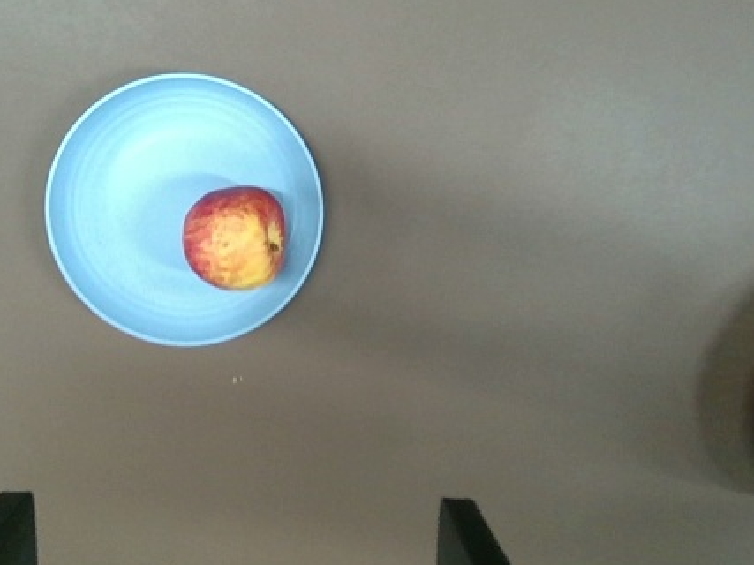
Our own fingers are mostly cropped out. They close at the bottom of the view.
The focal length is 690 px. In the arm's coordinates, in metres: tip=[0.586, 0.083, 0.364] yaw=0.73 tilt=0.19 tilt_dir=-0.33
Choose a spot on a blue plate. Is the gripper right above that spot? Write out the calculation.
Blue plate: at (163, 140)
Spot straight below the gripper: (223, 261)
Offset right in the picture ≈ -0.041 m
Offset up in the picture ≈ 0.077 m
Picture right, in the arm's axes = (cos(yaw), sin(yaw)) = (cos(0.73), sin(0.73)) = (0.745, 0.667)
Picture up, in the arm's axes = (-sin(yaw), cos(yaw)) = (-0.667, 0.745)
Move = offset right × picture right + offset up × picture up = -0.041 × (0.745, 0.667) + 0.077 × (-0.667, 0.745) = (-0.082, 0.030) m
New position = tip + move = (0.586, 0.083) + (-0.082, 0.030) = (0.504, 0.113) m
Length of the move = √((-0.082)² + 0.030²) = 0.087 m
Lined up (within 0.02 m)? 0.087 ≥ 0.02, so no
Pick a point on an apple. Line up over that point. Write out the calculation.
Apple: at (233, 235)
Spot straight below the gripper: (223, 261)
Offset right in the picture ≈ 0.008 m
Offset up in the picture ≈ 0.017 m
Picture right, in the arm's axes = (cos(yaw), sin(yaw)) = (cos(0.73), sin(0.73)) = (0.745, 0.667)
Picture up, in the arm's axes = (-sin(yaw), cos(yaw)) = (-0.667, 0.745)
Move = offset right × picture right + offset up × picture up = 0.008 × (0.745, 0.667) + 0.017 × (-0.667, 0.745) = (-0.005, 0.018) m
New position = tip + move = (0.586, 0.083) + (-0.005, 0.018) = (0.581, 0.101) m
Length of the move = √((-0.005)² + 0.018²) = 0.019 m
Lined up before moving (within 0.02 m)? 0.019 < 0.02, so yes
